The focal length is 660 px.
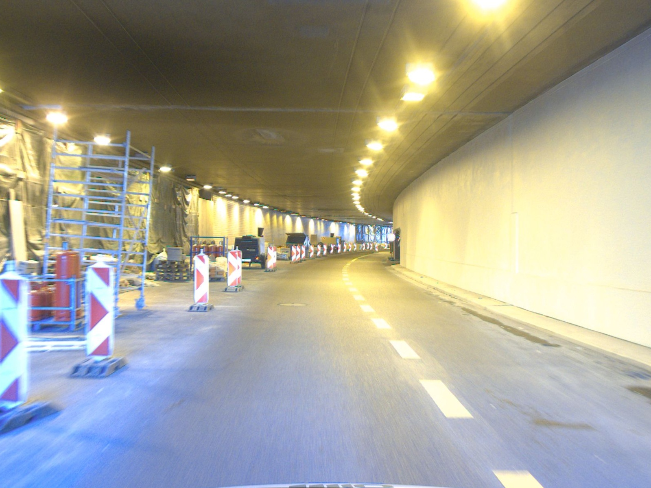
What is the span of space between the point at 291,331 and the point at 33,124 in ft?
30.8

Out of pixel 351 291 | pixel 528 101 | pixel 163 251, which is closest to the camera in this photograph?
pixel 528 101

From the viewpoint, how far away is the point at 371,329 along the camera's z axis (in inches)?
462

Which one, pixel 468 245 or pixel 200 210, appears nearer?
pixel 468 245

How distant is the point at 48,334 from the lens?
10523 millimetres

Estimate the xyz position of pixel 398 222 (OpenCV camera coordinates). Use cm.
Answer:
(491, -139, 4443)

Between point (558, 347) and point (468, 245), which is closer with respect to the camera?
point (558, 347)

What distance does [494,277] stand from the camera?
1728 centimetres

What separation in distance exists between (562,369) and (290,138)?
1302 cm

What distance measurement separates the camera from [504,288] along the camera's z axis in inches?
645

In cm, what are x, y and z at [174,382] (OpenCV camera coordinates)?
(-163, 142, 706)

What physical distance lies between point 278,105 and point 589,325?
7.96 meters

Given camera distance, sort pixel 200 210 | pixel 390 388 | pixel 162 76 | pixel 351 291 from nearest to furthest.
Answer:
pixel 390 388 < pixel 162 76 < pixel 351 291 < pixel 200 210

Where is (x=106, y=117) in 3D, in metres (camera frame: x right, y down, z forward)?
(-5.59, -3.08, 16.58)

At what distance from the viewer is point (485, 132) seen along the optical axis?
18.0m

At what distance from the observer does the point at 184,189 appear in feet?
109

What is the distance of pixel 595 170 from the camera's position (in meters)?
11.3

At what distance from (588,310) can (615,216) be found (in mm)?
1779

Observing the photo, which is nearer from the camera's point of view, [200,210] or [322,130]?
[322,130]

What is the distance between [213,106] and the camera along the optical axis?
14910mm

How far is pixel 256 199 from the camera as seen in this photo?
50.2 meters

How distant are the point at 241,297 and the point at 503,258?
6.94m

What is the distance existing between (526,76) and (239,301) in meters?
8.58
